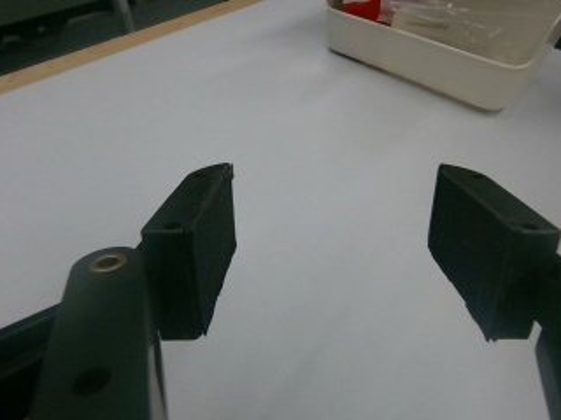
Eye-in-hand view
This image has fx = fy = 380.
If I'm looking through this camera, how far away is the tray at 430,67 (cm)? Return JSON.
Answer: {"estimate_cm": 36.2}
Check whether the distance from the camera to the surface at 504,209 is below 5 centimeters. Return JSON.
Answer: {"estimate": false}
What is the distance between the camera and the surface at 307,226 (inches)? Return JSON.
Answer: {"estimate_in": 10.1}
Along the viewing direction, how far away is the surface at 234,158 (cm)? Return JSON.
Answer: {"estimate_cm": 30.5}
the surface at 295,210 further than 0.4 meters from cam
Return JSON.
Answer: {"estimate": false}
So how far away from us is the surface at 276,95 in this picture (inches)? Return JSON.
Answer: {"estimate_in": 14.6}
